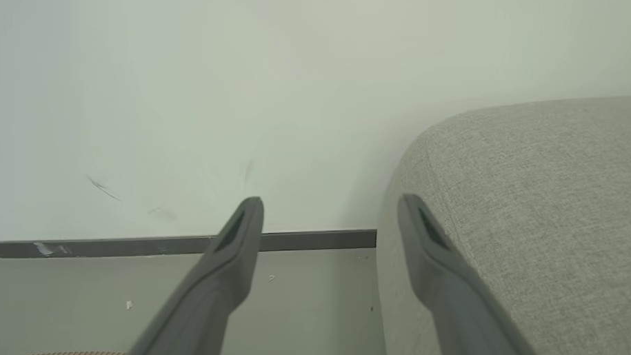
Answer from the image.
depth of the surface at x=546, y=274
Answer in inches. Format: JSON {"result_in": 7}
Which is at a greater distance from the camera, the surface at x=592, y=256 or the surface at x=334, y=65? Format: JSON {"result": "surface at x=334, y=65"}
What is the depth separation between the surface at x=453, y=20 and the surface at x=436, y=96, the farther of the two in inches? Format: JSON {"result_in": 2}
Give an estimate of the distance between the surface at x=592, y=256 and the surface at x=453, y=20. Answer in inches. Format: JSON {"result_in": 12}
Who is nearer to the camera, the surface at x=32, y=156 or the surface at x=572, y=18? Format: JSON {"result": "surface at x=572, y=18"}
Measure the straight-line distance from the surface at x=546, y=274 to the surface at x=32, y=156. Answer in inches. Format: JSON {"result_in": 26}
How far is the surface at x=334, y=65 located from the surface at x=436, y=96 in inches? Format: JSON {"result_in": 5}
